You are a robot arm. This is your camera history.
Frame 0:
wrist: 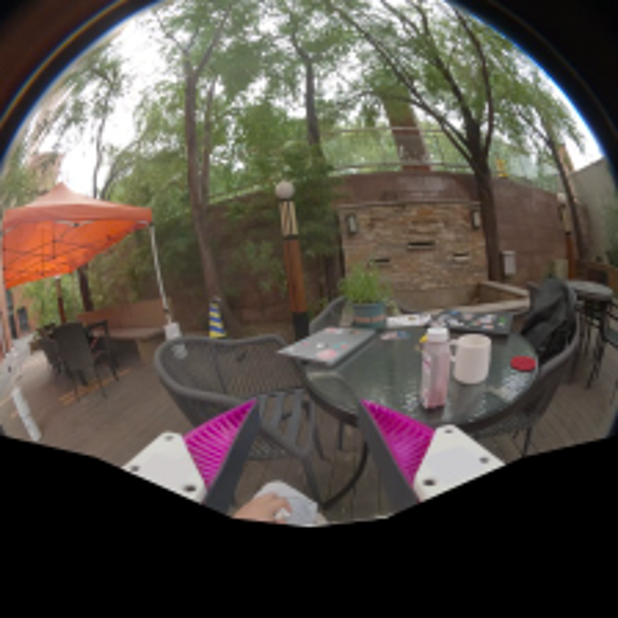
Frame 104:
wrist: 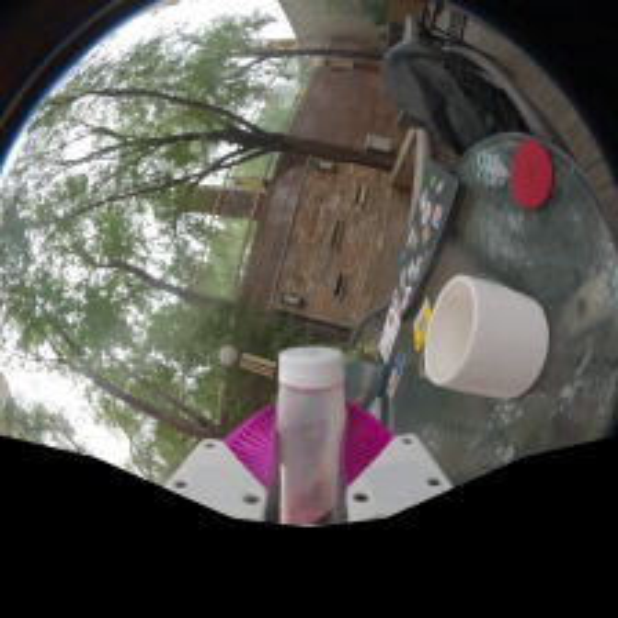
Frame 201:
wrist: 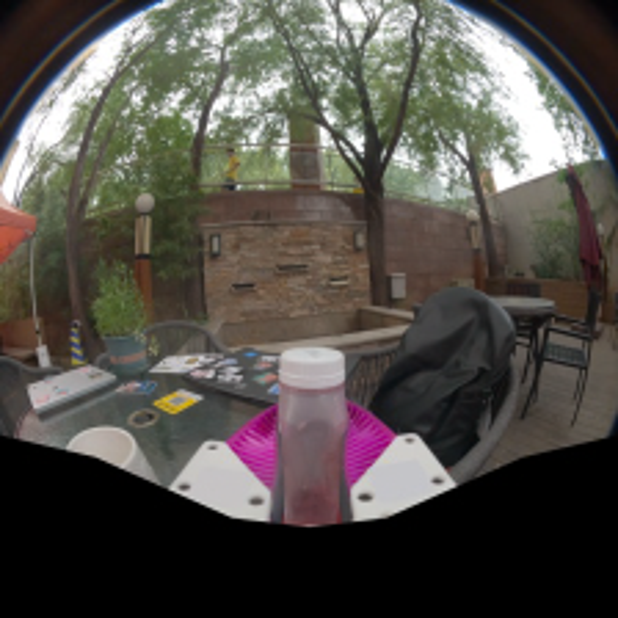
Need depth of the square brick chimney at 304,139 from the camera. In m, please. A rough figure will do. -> about 3.4 metres
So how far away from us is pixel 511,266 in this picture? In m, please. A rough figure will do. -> about 3.5 metres
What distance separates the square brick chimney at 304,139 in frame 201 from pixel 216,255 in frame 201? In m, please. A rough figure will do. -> about 2.5 metres
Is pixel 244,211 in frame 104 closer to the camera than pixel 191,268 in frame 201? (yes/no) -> no
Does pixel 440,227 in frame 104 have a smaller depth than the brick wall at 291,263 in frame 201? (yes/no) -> yes
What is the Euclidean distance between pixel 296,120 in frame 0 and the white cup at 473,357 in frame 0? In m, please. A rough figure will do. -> about 4.1 metres
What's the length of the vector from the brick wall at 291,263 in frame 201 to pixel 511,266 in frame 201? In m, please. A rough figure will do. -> about 4.4 metres
